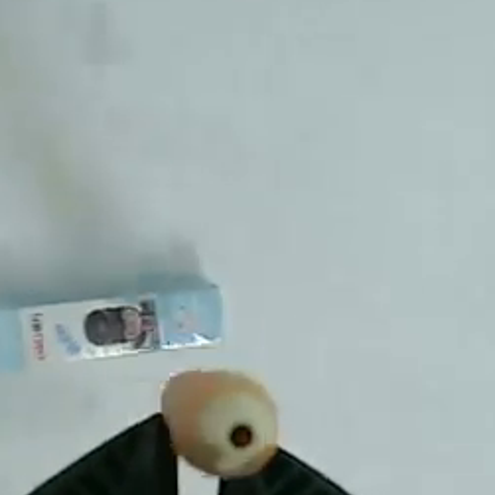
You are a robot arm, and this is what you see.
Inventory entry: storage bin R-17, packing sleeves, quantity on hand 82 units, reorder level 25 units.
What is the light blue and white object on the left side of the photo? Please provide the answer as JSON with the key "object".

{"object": "a small printed box"}

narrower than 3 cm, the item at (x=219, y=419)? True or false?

True.

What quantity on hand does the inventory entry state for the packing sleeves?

The entry states a quantity on hand of 82 units.

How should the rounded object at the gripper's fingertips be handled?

It should be held with gentle, even pressure so that it neither slips nor is damaged.

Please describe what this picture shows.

The picture shows black gripper fingers at the bottom edge with a rounded, peach-coloured object bearing a dark spot between them, and a light blue and white printed package lying on a pale surface.

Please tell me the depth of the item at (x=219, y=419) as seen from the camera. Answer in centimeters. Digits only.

12.7

